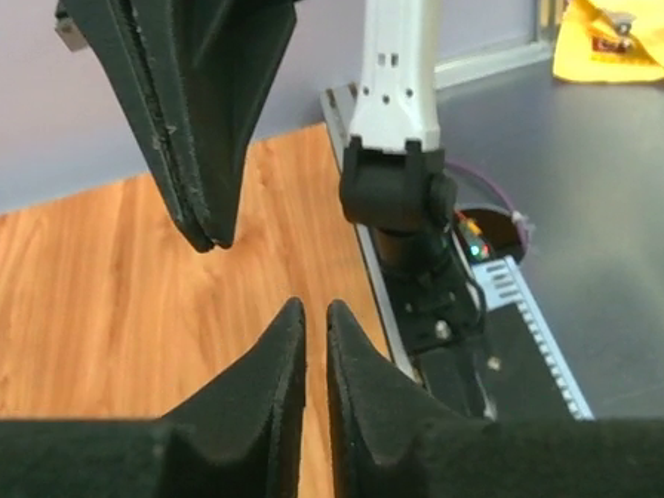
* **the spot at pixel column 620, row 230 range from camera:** 0.587 meters
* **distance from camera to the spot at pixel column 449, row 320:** 0.551 meters
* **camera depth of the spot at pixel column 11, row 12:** 0.676 meters
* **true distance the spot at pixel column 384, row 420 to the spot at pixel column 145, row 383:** 0.541 meters
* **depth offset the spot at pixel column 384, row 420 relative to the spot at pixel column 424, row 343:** -0.462 meters
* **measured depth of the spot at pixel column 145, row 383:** 0.582 meters
